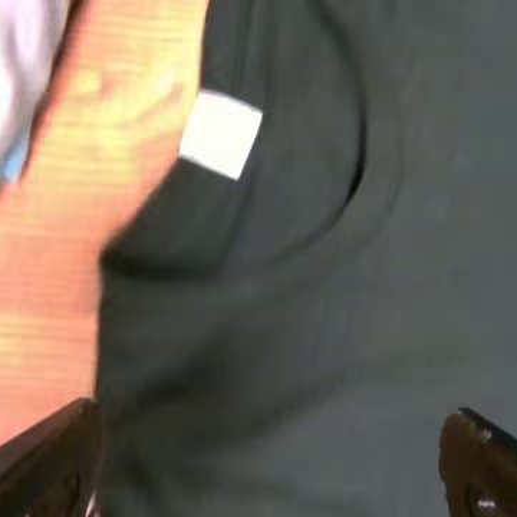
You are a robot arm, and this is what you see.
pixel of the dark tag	not in the image
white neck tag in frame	yes
